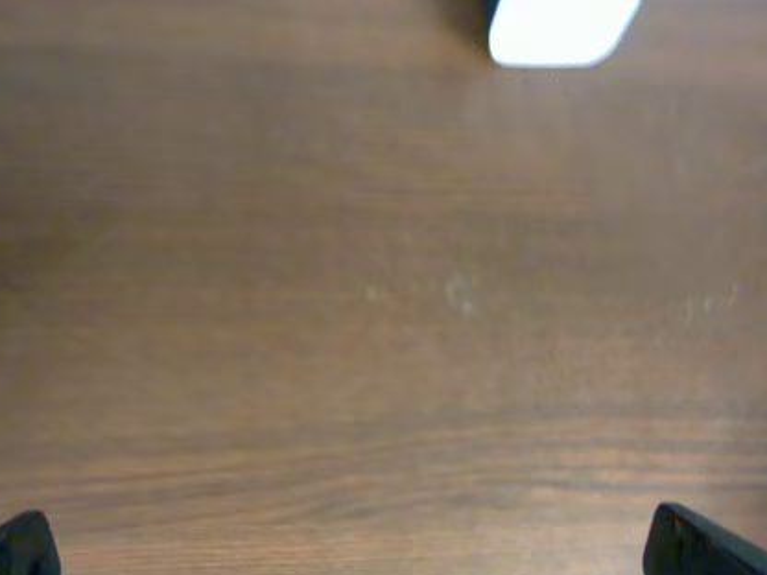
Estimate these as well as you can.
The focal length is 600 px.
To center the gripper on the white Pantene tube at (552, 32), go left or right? Right
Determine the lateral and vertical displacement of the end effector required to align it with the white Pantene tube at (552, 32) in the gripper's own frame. Right: 0.123 metres; up: 0.076 metres
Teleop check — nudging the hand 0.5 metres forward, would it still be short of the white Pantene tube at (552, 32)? No
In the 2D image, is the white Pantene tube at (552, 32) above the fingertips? Yes
